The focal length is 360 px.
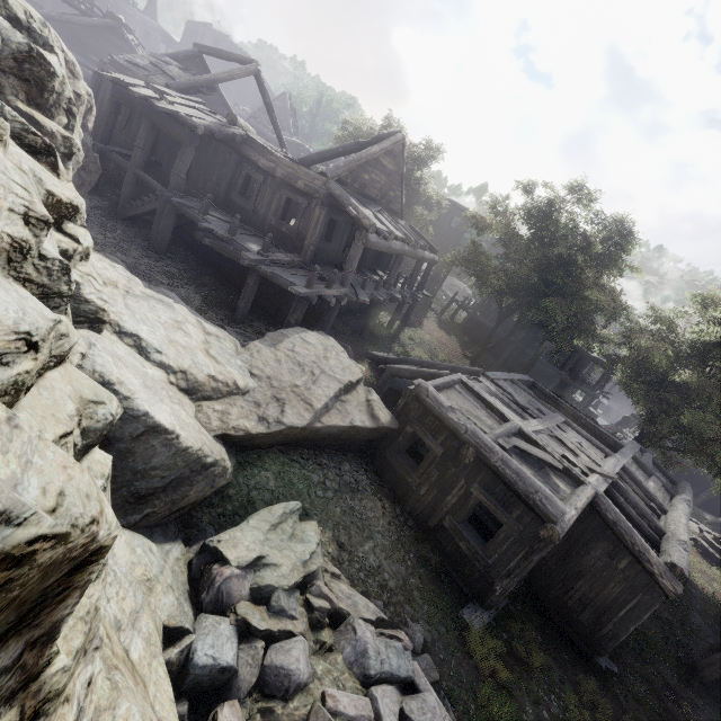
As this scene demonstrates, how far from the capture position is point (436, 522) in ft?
29.8

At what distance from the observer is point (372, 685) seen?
530 centimetres

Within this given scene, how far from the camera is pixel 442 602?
798 centimetres

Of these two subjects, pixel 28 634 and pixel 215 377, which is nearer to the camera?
pixel 28 634

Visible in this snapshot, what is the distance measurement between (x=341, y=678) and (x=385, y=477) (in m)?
5.46

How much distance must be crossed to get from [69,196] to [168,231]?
34.3 ft

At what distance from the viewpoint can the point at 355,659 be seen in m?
5.38

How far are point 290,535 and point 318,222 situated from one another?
11.0 meters

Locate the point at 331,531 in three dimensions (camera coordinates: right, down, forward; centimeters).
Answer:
(-63, 376, 794)

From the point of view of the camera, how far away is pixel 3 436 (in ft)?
4.54

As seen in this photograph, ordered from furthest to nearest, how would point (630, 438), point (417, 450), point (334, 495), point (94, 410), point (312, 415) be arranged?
1. point (630, 438)
2. point (417, 450)
3. point (334, 495)
4. point (312, 415)
5. point (94, 410)

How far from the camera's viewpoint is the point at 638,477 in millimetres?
12016

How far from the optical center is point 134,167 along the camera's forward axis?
559 inches

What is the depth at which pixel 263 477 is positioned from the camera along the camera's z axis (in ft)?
26.7

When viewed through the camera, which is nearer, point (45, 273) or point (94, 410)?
point (45, 273)

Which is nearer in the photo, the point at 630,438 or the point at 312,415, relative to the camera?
the point at 312,415

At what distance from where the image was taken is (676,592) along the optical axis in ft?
25.7

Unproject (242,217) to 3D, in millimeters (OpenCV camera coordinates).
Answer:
(-4949, -5991, 15156)

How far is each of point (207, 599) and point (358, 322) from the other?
55.0ft

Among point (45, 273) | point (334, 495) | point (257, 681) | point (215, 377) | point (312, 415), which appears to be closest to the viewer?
point (45, 273)

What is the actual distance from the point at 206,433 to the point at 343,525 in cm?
389

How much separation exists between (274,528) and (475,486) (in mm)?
4717

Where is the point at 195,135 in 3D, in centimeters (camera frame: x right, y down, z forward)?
(-604, -823, 1320)
